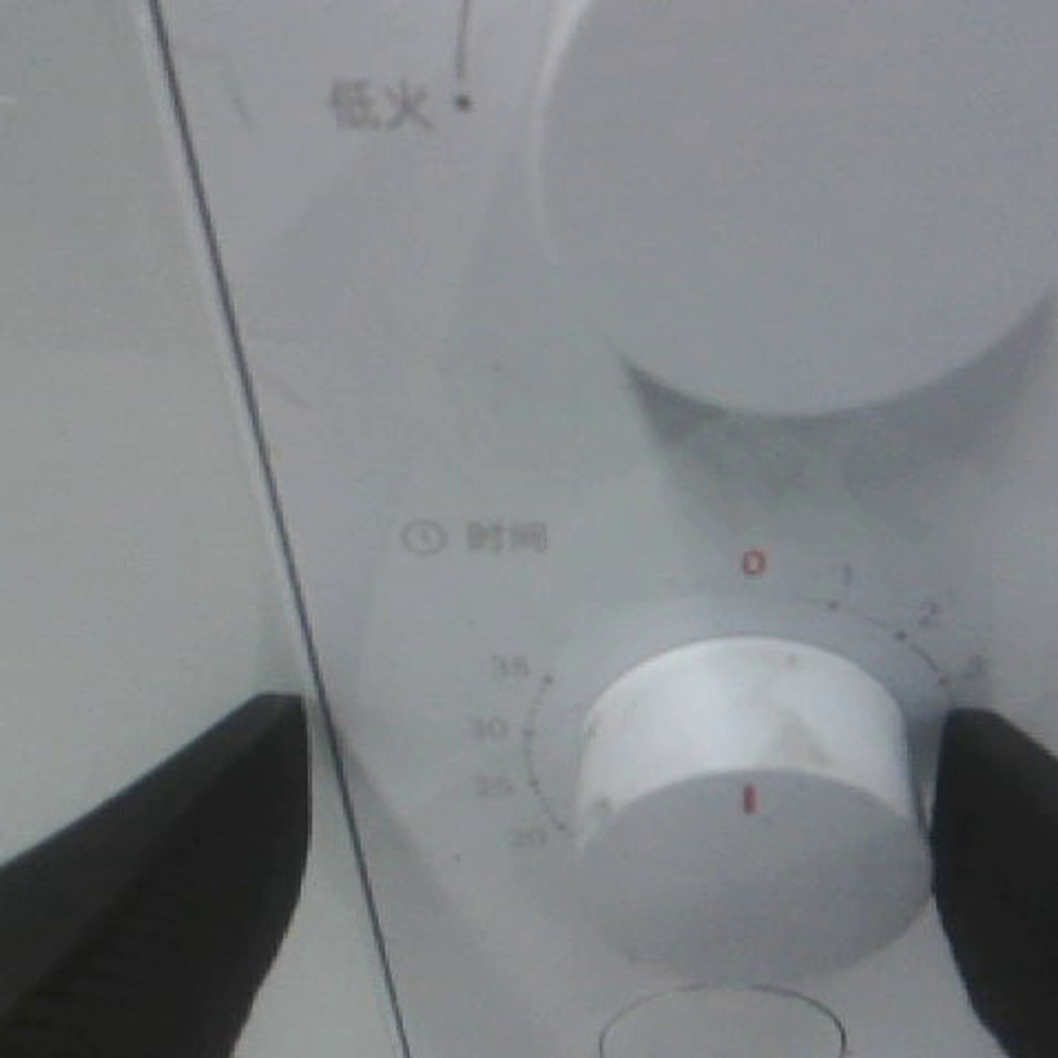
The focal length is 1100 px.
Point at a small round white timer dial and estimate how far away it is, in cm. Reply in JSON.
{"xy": [753, 851], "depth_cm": 10.9}
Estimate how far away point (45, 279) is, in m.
0.091
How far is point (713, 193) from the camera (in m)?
0.071
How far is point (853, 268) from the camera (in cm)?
7.4
